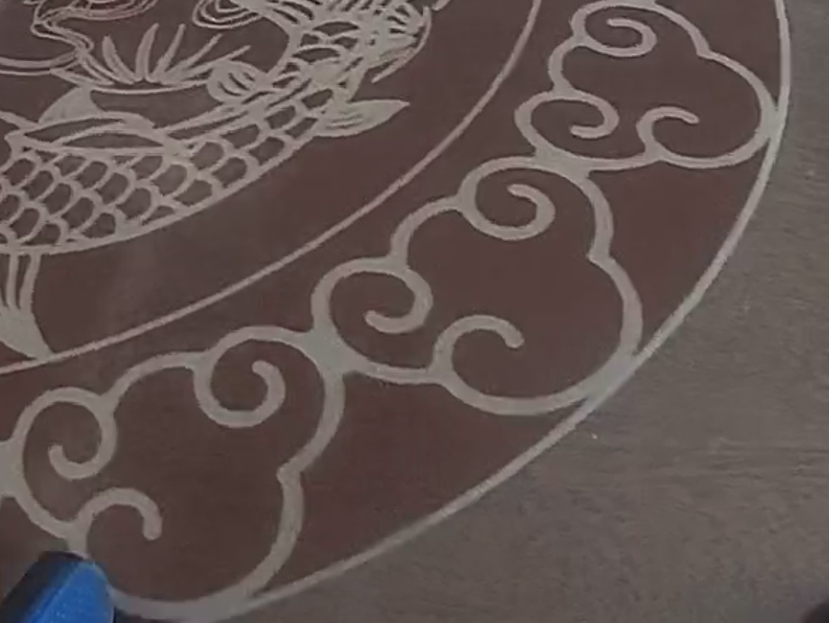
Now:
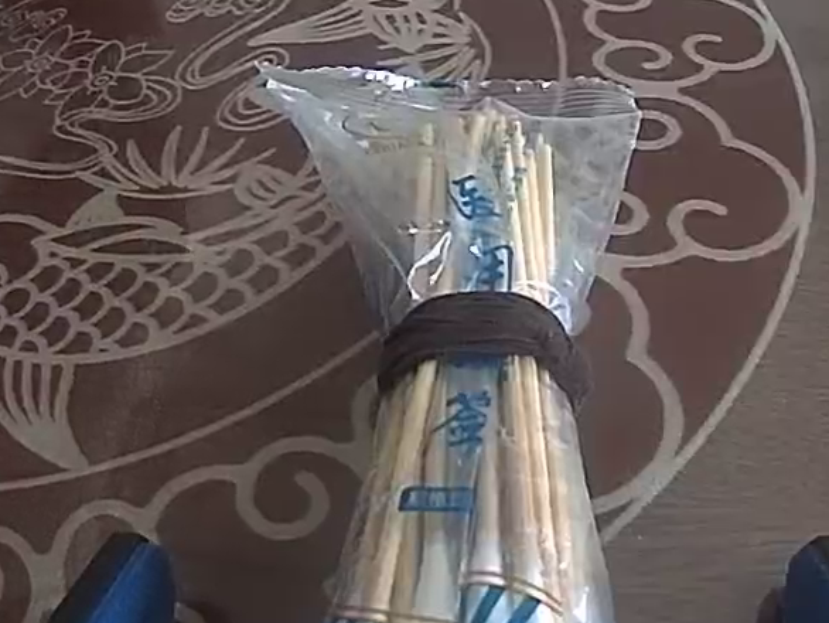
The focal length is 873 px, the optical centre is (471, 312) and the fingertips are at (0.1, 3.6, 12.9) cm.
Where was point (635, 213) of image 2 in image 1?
[605, 117]
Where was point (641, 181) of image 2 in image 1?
[613, 87]
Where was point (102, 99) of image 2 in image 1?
out of view
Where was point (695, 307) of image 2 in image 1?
[661, 212]
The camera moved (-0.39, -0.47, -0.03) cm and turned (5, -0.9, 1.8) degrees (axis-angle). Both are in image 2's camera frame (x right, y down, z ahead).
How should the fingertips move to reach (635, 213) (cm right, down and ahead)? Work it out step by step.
Same point in image 1: (605, 117)
Lens distortion: too large to triangulate
Estimated depth: about 16.7 cm
Right of the camera = (x - centre x) * depth / focal length = (635 - 471) * 16.7 / 873 = 3.1 cm
Down from the camera = (y - centre y) * depth / focal length = (213 - 312) * 16.7 / 873 = -1.9 cm
Offset = (right, down, depth) - fingertips = (3.1, -1.9, 16.7) - (0.1, 3.6, 12.9) = (3.0, -5.5, 3.8) cm
Between the fingers? no
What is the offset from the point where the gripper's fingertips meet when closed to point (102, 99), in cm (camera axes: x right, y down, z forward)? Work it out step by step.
Same point in image 1: out of view, so can't triangulate
Estimated depth: about 20.2 cm
Right of the camera: about -9.3 cm
Down from the camera: about -5.4 cm
Offset = (right, down, depth) - fingertips = (-9.3, -5.4, 20.2) - (0.1, 3.6, 12.9) = (-9.4, -9.0, 7.3) cm
Between the fingers? no
